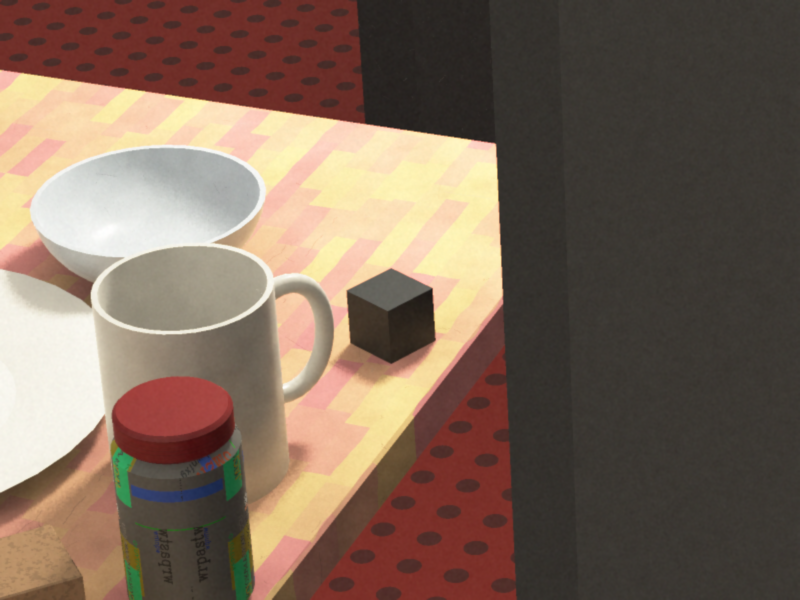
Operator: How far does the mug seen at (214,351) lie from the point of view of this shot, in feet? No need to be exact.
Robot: about 5 feet
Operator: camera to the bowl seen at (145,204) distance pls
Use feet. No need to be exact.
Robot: about 6 feet
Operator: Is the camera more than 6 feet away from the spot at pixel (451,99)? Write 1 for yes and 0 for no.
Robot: 1
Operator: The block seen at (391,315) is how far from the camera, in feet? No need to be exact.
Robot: about 5 feet
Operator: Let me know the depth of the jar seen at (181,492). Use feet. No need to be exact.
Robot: about 5 feet
